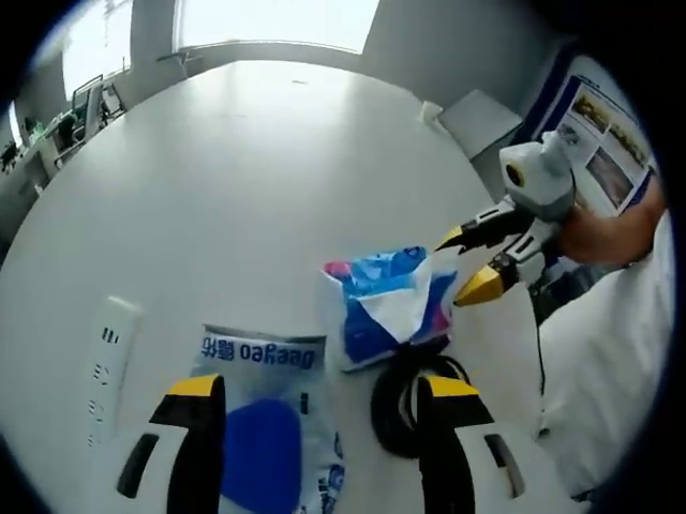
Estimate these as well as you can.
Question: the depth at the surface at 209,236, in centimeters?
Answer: 23.8 centimeters.

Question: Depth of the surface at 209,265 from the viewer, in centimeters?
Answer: 22.2 centimeters.

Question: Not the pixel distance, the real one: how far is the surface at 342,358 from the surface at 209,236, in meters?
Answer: 0.200 meters.

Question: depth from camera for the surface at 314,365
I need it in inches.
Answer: 7.3 inches.

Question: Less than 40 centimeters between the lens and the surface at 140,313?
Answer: Yes.

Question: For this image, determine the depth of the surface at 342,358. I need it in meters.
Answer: 0.195 meters.

